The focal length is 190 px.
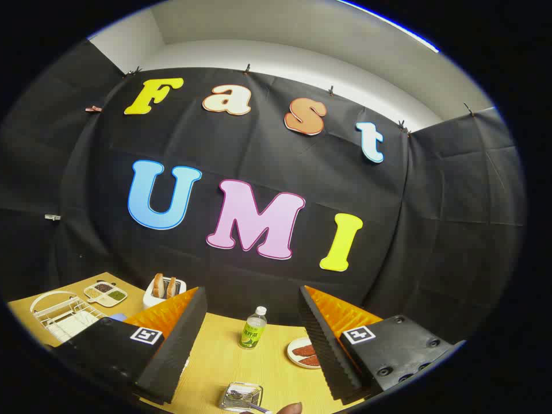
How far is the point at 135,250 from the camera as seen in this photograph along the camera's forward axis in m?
0.639

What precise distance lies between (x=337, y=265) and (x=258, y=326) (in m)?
0.511

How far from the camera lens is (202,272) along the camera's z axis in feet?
2.270

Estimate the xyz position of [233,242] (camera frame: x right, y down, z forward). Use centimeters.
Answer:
(-16.8, 16.0, 71.9)

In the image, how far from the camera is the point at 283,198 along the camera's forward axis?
29.90 inches

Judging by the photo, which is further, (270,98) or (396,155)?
(396,155)

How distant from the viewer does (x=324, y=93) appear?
2.725 feet

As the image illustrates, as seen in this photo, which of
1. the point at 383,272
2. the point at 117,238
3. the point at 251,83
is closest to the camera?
the point at 117,238

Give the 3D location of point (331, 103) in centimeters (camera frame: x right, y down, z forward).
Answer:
(31.1, -63.1, 83.4)

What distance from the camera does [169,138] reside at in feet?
2.228

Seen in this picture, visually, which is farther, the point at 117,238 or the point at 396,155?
the point at 396,155

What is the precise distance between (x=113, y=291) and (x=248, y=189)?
2.456 feet

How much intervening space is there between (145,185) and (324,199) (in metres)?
0.770

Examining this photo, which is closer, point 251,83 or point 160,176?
point 160,176

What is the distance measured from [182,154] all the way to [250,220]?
0.426 m

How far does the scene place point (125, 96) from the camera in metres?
0.617

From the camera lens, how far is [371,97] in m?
0.912

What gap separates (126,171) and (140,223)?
29.1 centimetres

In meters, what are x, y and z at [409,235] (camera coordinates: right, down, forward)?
(0.764, 0.172, 0.865)

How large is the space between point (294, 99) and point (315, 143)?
29.4 centimetres

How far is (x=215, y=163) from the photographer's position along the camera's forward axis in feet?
2.347

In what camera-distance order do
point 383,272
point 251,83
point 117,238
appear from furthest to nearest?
point 383,272
point 251,83
point 117,238

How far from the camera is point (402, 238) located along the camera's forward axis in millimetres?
861
